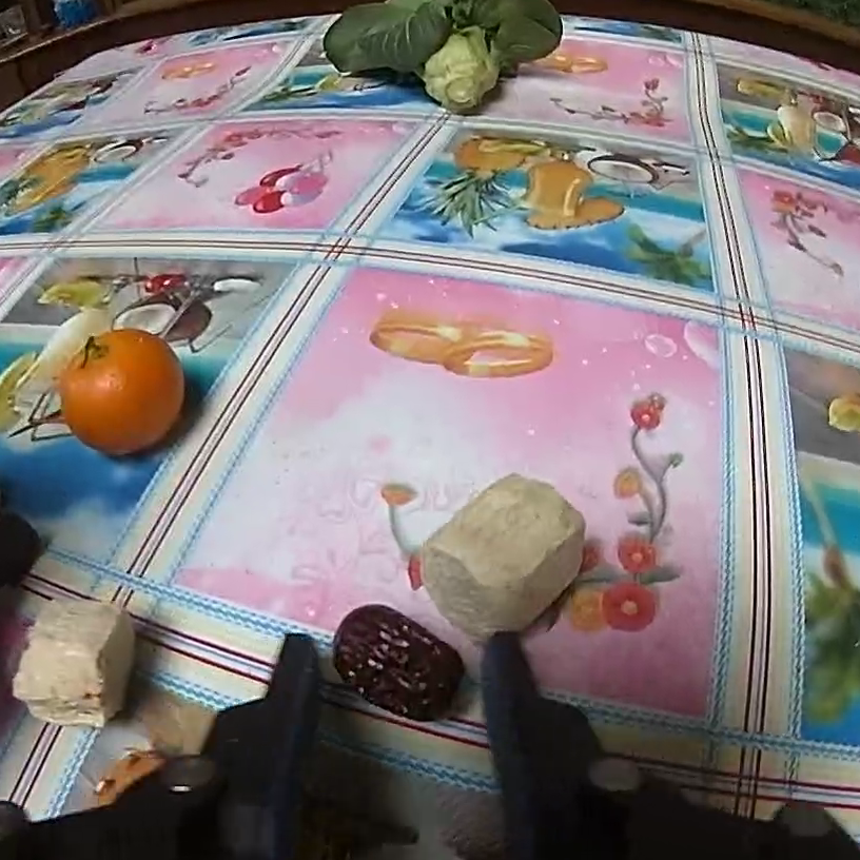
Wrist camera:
How long is the dried red date at <388, 656> in actual size? Use a full sentence. -> From one end to the other, the dried red date at <388, 656> is roughly 2.4 cm.
What's the depth of the dried red date at <388, 656> in this frame? Use a full sentence. -> Relative to the camera, the dried red date at <388, 656> sits at a depth of 11.5 cm.
